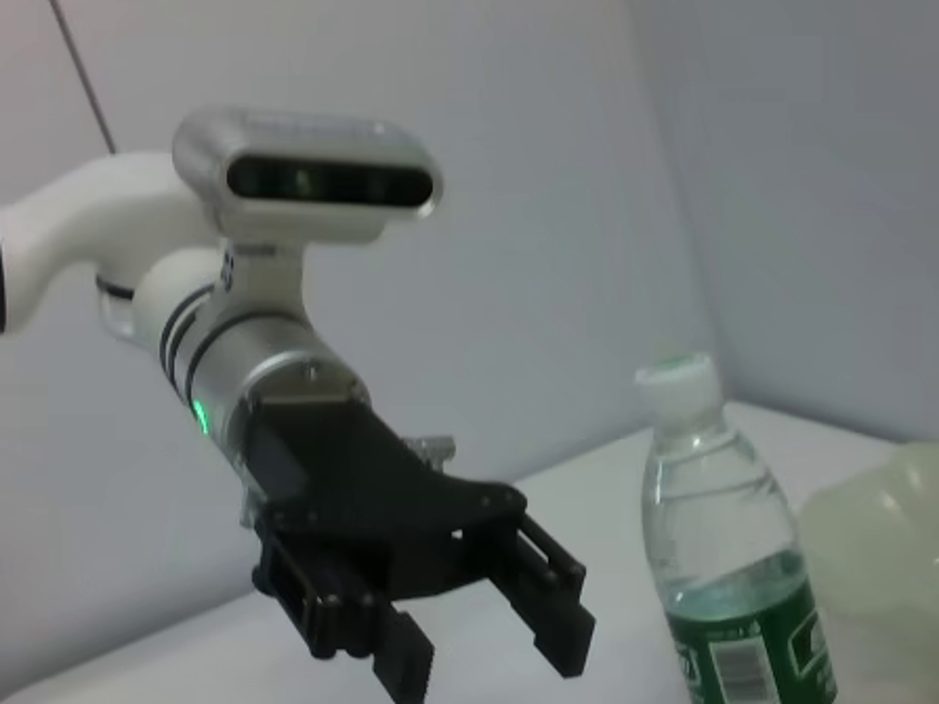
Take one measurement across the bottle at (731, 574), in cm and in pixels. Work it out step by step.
True size ≈ 5.6 cm
Edge pixels: (661, 593), (801, 557)
Size in pixels = √((801 − 661)² + (593 − 557)²) = 145 px
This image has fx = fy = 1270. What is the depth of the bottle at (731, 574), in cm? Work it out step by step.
Distance = focal length × true size ÷ size in pixels = 1270 × 5.6 ÷ 145 = 49.0 cm
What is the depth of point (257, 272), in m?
0.50
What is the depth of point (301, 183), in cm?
46.1
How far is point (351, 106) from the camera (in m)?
0.90
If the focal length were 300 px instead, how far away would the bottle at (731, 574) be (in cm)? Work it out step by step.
Distance = focal length × true size ÷ size in pixels = 300 × 5.6 ÷ 145 = 11.6 cm
